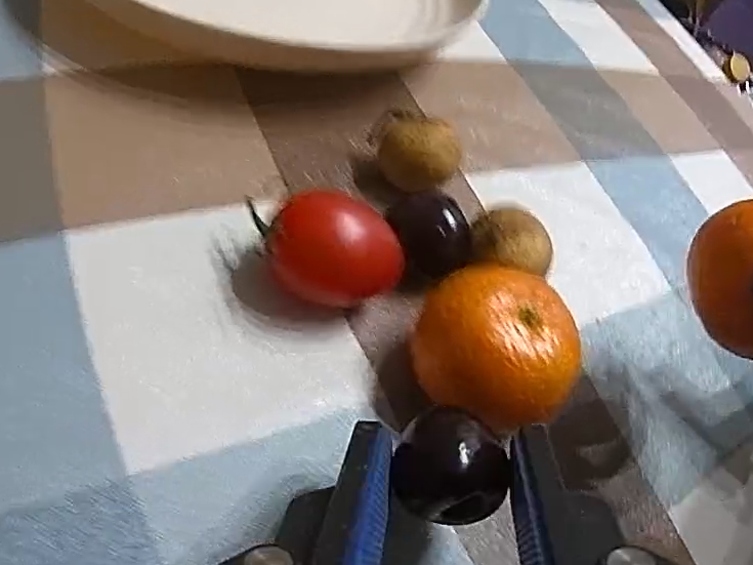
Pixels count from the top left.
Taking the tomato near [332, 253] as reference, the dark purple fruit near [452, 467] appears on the right side in the photo.
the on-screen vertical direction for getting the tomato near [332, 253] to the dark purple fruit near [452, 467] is down
